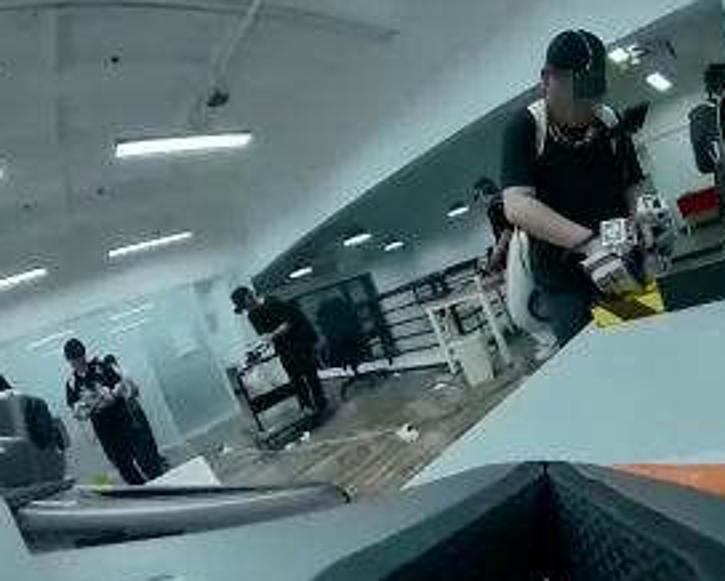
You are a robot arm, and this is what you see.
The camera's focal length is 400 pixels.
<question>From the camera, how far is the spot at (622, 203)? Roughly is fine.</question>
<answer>1.0 metres</answer>
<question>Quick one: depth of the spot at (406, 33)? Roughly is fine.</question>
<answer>3.3 metres</answer>
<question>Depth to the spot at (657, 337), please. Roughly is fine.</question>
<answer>0.6 metres</answer>
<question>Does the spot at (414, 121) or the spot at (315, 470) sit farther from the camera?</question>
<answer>The spot at (414, 121)</answer>
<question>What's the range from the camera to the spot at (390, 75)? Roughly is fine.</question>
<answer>3.6 metres</answer>
